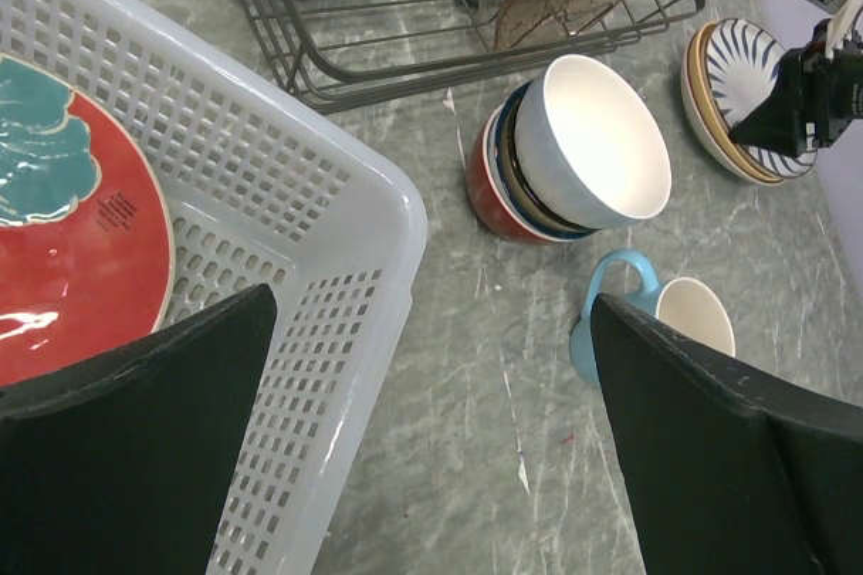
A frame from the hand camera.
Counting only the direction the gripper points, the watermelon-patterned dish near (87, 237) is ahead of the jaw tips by 10 cm.
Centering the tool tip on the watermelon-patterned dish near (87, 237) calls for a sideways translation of 18 cm left.
